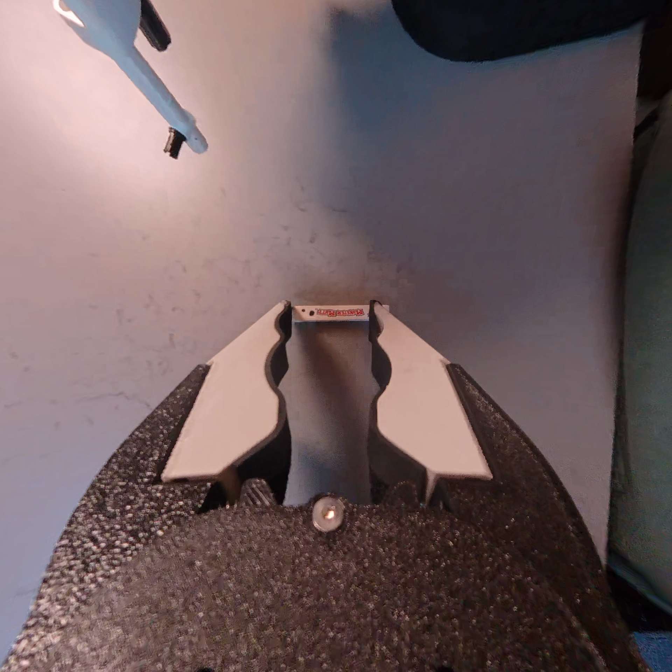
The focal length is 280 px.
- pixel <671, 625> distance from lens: 231 mm
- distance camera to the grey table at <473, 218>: 168 mm
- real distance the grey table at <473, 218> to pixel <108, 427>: 237 mm
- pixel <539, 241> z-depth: 170 mm
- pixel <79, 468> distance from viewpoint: 150 mm
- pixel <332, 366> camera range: 160 mm
